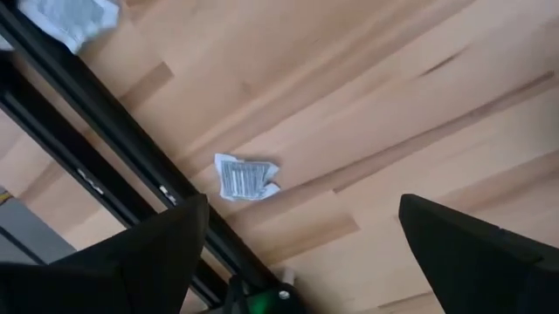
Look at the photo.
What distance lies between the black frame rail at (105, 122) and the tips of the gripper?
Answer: The fingertips are 18.2 centimeters from the black frame rail at (105, 122).
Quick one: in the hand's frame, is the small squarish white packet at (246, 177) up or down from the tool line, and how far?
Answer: The gripper's vertical error to the small squarish white packet at (246, 177), expressed in its own frame, is 3.6 centimeters down.
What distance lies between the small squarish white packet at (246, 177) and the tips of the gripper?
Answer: The fingertips are 12.5 centimeters from the small squarish white packet at (246, 177).
